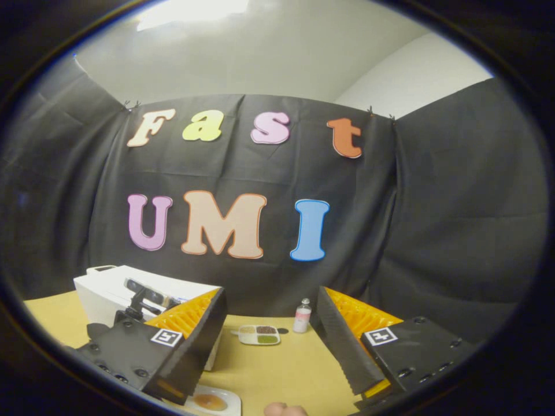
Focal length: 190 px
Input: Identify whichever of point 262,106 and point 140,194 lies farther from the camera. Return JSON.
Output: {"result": "point 262,106"}
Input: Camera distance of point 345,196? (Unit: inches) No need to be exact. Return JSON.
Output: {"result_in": 33}
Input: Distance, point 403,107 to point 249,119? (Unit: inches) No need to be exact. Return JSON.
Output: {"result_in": 38}
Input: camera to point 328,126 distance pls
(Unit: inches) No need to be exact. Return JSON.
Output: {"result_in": 34}
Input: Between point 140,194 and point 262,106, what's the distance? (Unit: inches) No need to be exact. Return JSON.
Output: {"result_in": 33}
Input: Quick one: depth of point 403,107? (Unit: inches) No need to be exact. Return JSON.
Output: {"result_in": 31}
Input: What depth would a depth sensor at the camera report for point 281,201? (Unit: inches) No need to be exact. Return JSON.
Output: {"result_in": 32}
